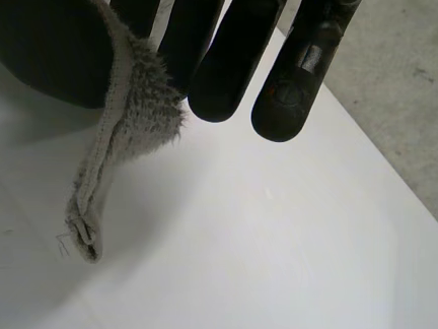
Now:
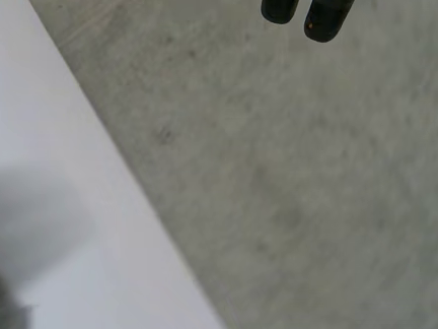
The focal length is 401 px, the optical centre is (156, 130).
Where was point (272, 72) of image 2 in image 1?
out of view
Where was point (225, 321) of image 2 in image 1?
[382, 148]
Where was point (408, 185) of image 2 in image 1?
out of view
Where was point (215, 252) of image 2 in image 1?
[367, 85]
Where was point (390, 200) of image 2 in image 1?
out of view
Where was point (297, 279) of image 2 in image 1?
out of view
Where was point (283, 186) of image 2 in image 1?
out of view
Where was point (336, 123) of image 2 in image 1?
out of view
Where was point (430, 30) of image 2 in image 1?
out of view
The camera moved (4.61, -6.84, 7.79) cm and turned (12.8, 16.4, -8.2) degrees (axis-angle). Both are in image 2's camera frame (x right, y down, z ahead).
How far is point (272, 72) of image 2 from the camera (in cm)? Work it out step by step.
Match in image 1: out of view, so can't triangulate
Depth ≈ 53.5 cm
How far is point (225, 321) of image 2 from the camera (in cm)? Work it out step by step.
Match in image 1: (382, 148)
Lens distortion: small
Without the rotation = (382, 148) rotated by (-12.8, -16.4, 8.2) degrees = (244, 256)
Shift in y = 256 − 321 = -65 px
Pixels from centre = 256 − 130 = 126 px
Depth = (focal length × move down − pixels from centre × move ahead) ÷ shift = (401 × (-6.84) − 126 × 7.79) ÷ (-65) = (-2742.84 − 981.54) ÷ (-65) = -3724.38 ÷ (-65) = 57.3 cm
